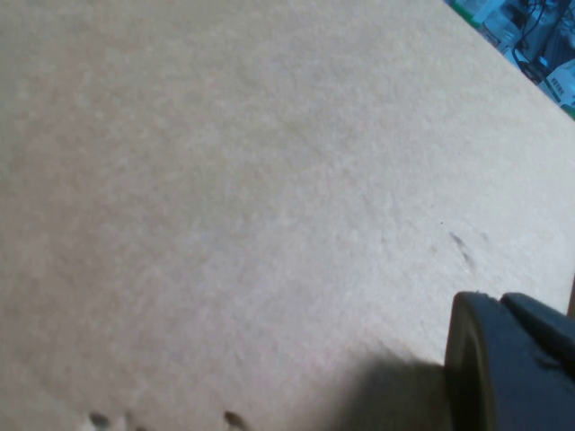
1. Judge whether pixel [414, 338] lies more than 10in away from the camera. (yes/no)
no
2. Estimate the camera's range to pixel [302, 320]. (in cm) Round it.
Pixel [302, 320] sits about 11cm away.
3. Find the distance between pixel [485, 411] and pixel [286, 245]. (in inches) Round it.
I'd say 2in.
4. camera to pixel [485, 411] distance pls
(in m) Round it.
About 0.08m from the camera.
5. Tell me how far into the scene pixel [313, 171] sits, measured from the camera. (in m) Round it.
Close to 0.14m.
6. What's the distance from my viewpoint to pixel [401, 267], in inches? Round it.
About 5in.
